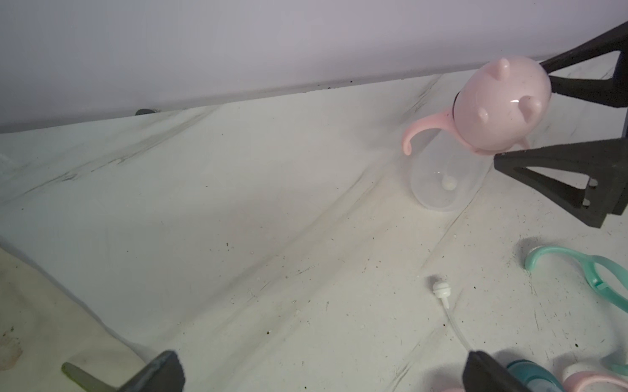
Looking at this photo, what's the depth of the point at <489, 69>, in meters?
It's 0.229 m away.
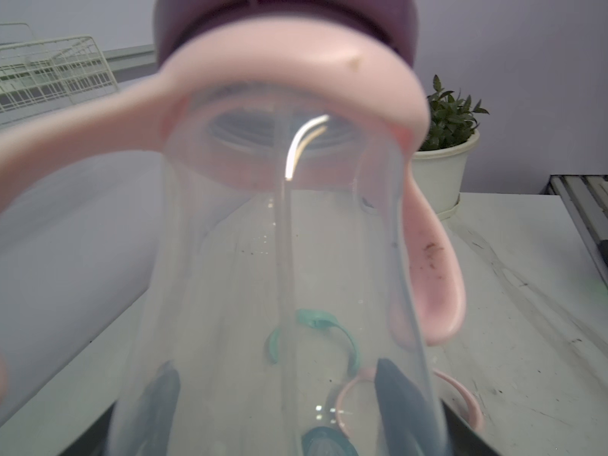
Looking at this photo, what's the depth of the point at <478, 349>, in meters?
It's 0.331 m away.
